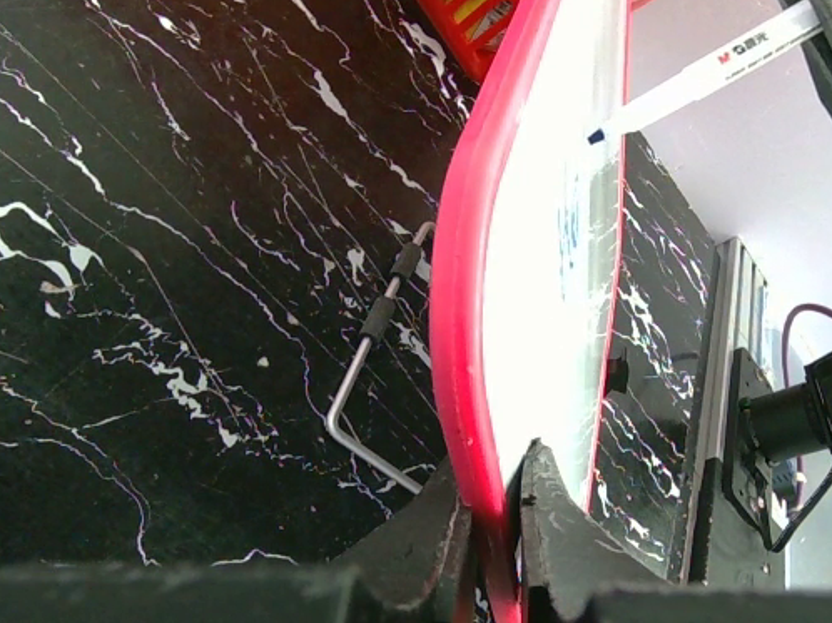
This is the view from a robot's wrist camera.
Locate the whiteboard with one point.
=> [542, 306]
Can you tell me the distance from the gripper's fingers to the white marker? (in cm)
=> 13.2 cm
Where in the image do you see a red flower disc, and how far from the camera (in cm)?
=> Red flower disc not visible
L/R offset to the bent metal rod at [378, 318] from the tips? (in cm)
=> Left by 6.0 cm
